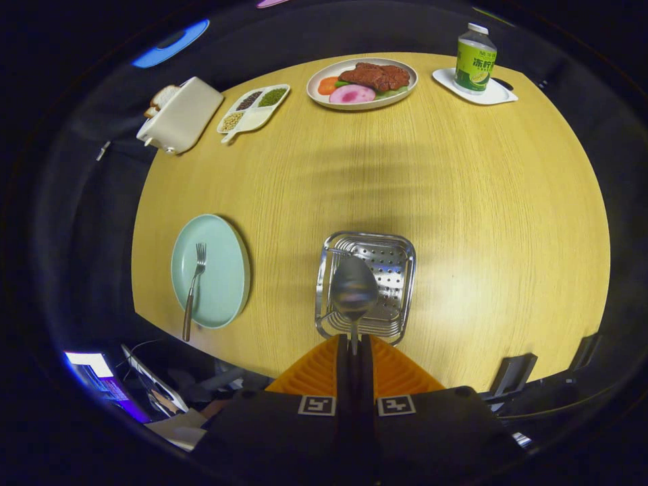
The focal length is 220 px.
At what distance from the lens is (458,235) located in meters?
0.226

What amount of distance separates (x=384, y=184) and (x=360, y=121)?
0.140 metres

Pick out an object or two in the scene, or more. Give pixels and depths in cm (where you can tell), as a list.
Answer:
- pale green plate (223, 269): 33.8 cm
- white tray (500, 94)
- wire cutlery holder (392, 263)
- metal fork (194, 287): 36.1 cm
- metal spoon (354, 291): 13.8 cm
- green bottle (475, 59)

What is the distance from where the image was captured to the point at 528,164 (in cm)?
19.5

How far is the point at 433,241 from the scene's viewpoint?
23.6cm

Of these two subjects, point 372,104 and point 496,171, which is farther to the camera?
point 372,104

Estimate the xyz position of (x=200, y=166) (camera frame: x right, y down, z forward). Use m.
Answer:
(-0.293, -0.202, 0.426)

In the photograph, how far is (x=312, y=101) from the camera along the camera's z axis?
1.135 ft

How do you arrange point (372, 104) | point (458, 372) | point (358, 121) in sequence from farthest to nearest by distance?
point (358, 121) → point (372, 104) → point (458, 372)

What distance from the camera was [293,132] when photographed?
340 millimetres

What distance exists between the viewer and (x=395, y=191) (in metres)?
0.261

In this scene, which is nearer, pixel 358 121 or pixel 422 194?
pixel 422 194

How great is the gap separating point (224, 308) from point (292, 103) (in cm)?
45.6

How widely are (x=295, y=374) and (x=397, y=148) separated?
30.9cm

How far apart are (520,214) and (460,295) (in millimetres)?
147

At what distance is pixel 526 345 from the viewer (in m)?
0.165

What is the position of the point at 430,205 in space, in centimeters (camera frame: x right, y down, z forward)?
(12.8, -5.4, 24.3)

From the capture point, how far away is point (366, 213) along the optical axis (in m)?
0.270
